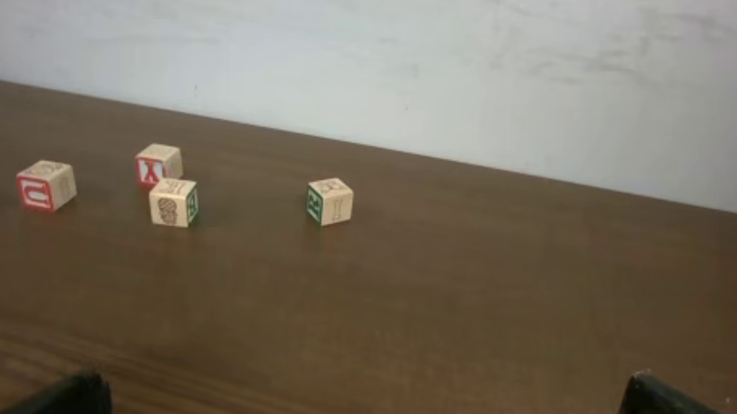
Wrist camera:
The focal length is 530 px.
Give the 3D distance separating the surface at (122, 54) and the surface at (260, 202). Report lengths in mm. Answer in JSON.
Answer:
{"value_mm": 322}
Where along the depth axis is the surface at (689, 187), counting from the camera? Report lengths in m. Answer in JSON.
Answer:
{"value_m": 0.596}
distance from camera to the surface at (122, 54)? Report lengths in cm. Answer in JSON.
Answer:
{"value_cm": 65.9}
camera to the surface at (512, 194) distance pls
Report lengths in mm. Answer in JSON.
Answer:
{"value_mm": 578}
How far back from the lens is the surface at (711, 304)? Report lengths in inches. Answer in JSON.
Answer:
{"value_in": 17.3}
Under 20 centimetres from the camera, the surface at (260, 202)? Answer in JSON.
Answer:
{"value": false}
